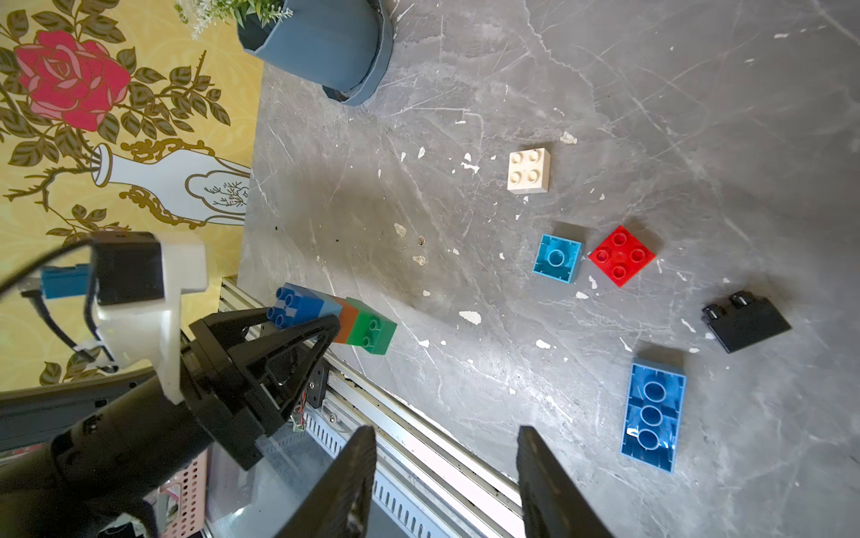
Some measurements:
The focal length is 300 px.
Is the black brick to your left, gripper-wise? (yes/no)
No
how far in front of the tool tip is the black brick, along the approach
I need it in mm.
87
